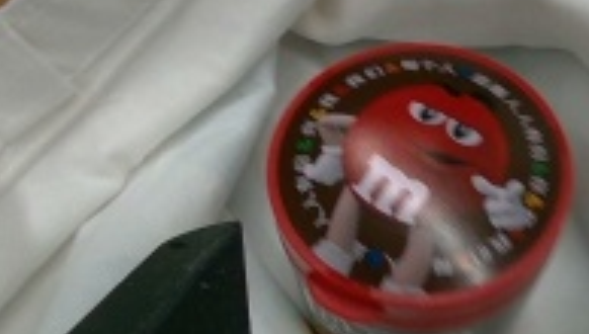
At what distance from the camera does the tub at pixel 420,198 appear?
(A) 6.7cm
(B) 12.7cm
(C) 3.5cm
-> B
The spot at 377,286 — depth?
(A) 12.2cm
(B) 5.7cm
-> A
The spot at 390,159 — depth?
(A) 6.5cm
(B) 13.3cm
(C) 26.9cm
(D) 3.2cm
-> B
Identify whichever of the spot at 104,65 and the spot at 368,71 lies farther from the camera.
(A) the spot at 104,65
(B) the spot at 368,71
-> A
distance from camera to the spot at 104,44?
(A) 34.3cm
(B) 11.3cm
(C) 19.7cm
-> C
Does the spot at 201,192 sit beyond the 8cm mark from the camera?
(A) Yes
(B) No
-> A
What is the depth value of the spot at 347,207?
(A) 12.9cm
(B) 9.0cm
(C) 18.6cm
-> A
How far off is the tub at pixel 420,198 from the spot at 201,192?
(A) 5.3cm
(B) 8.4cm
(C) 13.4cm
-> B
